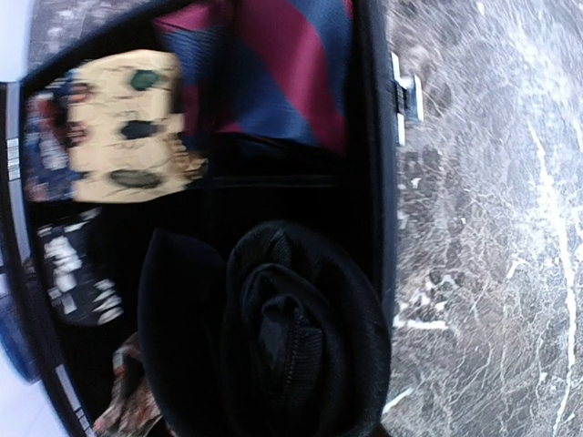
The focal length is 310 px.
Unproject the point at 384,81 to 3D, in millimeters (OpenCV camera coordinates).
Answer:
(32, -43, 88)

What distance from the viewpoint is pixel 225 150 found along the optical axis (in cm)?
13.8

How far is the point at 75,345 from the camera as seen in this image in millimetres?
195

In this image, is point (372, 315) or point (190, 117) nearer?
point (372, 315)

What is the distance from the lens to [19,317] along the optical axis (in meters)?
0.175

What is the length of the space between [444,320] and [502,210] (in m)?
0.074

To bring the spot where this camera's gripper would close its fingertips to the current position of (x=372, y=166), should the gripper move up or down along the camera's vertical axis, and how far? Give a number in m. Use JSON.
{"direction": "up", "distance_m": 0.071}

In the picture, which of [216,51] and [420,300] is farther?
[420,300]

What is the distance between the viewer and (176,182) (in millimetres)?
130

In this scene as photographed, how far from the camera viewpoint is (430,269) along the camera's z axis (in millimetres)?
166

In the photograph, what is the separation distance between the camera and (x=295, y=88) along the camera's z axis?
0.088 meters

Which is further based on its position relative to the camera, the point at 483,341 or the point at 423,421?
the point at 483,341

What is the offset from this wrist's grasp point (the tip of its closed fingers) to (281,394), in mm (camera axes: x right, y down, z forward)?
(-3, -11, -24)

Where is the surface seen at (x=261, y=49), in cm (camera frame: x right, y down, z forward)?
(-0.7, -5.6, 9.2)

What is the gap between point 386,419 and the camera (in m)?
0.192

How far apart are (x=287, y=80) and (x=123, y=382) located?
0.173m

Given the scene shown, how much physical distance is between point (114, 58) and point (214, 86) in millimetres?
56

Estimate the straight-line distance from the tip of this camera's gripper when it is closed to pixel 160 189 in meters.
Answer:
0.093

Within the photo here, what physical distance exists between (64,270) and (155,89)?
0.416ft

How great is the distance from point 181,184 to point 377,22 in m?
0.102

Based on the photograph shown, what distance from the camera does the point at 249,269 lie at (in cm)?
9.1

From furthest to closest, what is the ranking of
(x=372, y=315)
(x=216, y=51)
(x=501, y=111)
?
1. (x=501, y=111)
2. (x=216, y=51)
3. (x=372, y=315)

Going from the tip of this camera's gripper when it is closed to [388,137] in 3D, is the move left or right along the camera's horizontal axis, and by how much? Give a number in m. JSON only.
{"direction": "right", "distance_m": 0.030}

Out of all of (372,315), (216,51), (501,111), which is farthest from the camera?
(501,111)

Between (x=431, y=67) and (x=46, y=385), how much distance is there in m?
0.366

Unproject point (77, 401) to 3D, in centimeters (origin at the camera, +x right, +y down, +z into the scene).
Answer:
(-18.0, 15.9, 20.0)

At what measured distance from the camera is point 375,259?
0.100 meters
